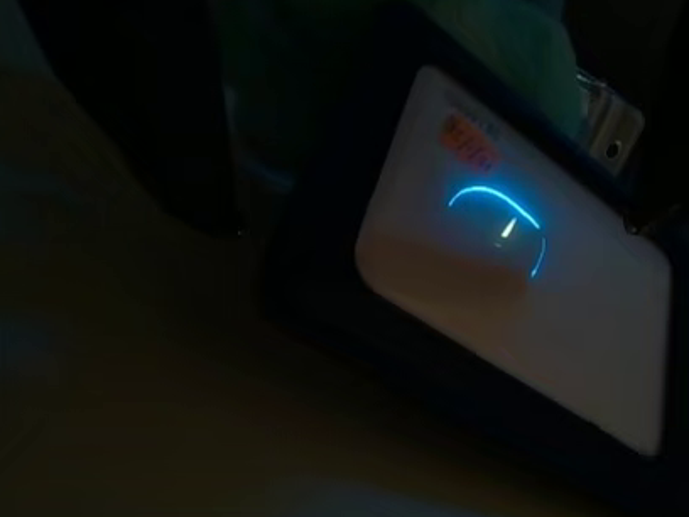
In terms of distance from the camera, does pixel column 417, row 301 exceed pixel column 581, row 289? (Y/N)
N
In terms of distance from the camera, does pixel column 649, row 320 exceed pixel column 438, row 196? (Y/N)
Y
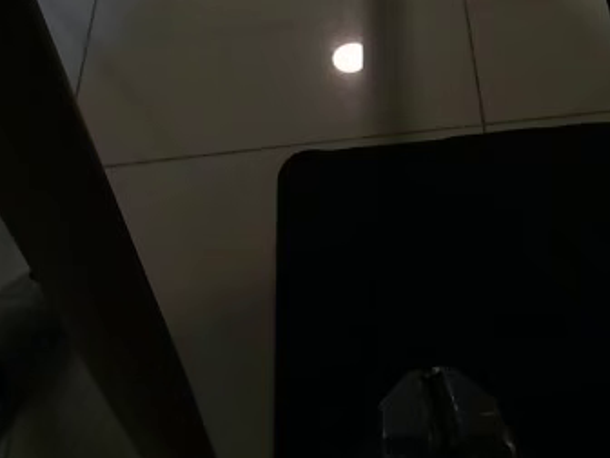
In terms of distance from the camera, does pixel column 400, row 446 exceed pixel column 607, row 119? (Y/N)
N
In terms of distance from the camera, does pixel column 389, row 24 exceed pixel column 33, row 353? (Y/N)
Y
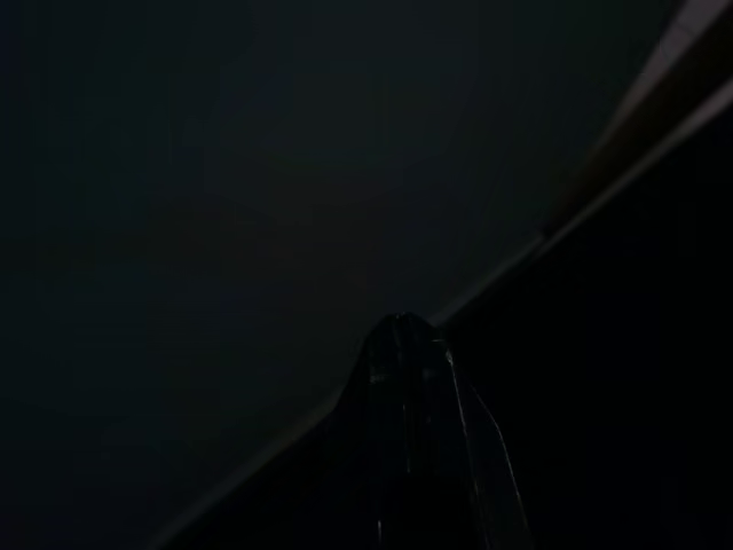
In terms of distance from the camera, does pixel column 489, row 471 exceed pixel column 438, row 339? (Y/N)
N
